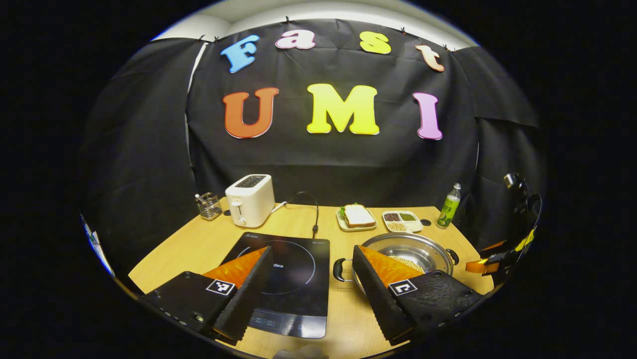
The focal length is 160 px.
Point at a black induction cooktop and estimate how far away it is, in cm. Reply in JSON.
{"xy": [290, 293], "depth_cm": 22.1}
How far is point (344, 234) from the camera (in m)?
0.50
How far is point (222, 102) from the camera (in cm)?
62.1
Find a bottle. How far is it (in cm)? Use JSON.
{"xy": [452, 201], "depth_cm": 41.4}
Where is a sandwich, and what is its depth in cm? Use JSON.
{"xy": [359, 218], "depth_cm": 52.3}
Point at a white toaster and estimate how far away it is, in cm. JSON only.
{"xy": [251, 191], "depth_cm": 47.2}
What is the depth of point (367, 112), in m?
0.65
